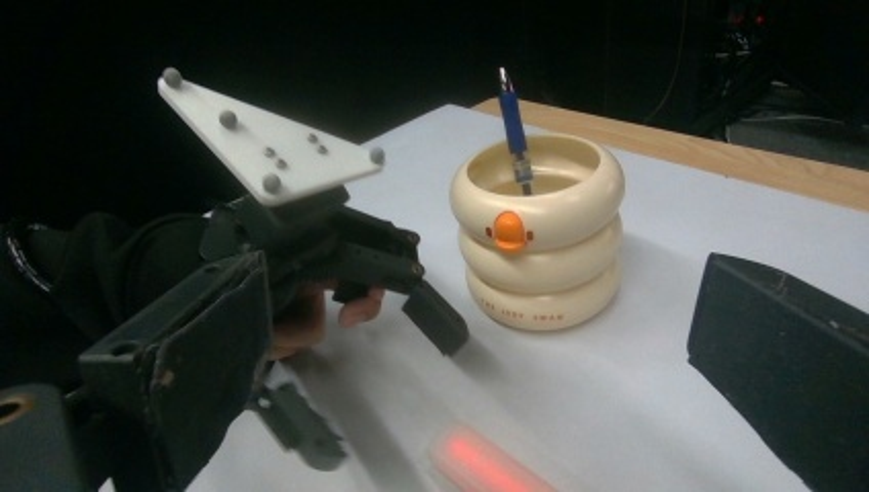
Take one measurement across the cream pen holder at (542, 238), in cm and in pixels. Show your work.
Real size ~ 12.7 cm
Edge pixels: (538, 136), (538, 329)
Apparent size = 329 - 136 = 193 px
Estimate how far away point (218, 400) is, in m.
0.07
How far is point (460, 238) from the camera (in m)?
0.29
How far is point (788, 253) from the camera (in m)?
0.30
